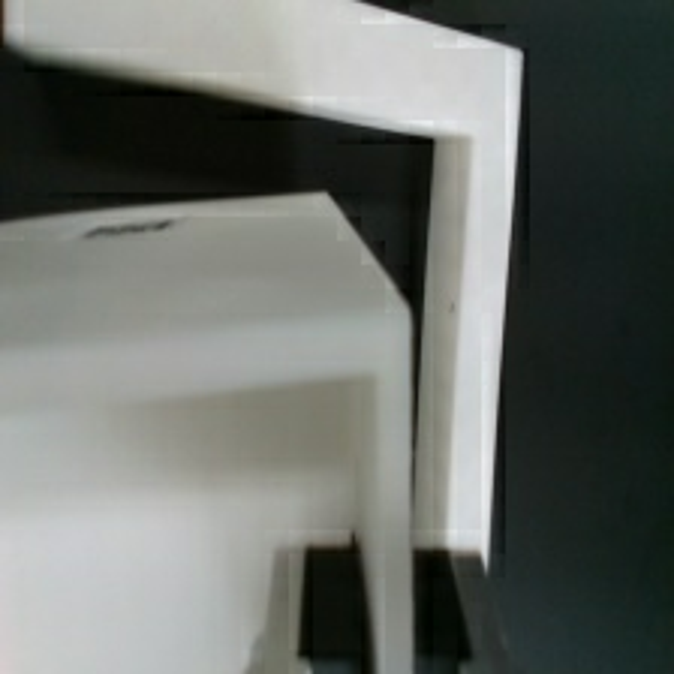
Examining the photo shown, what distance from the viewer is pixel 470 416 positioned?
0.19 metres

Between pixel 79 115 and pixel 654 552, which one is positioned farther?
pixel 654 552

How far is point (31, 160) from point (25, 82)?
0.57 inches

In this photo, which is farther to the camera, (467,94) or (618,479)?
(618,479)

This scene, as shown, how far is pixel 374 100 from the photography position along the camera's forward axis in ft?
0.55

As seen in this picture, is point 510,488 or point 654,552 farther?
point 654,552

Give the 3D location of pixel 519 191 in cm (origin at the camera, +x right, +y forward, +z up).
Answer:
(8.3, 22.2, 3.7)

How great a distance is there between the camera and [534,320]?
0.764 feet

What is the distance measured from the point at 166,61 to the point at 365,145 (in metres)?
0.08

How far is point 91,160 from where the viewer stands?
0.550 feet

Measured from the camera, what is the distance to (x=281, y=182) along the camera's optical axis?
188 millimetres

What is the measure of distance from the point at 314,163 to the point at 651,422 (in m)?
0.21

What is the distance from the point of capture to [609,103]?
0.761ft

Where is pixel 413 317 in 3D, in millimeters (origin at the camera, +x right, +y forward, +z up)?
(32, 213, 4)

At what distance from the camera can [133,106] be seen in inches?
6.68

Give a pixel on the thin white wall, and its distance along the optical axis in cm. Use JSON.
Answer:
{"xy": [458, 362], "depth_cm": 19.0}

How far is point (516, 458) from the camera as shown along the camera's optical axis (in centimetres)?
23.9

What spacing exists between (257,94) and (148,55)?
3.3 cm
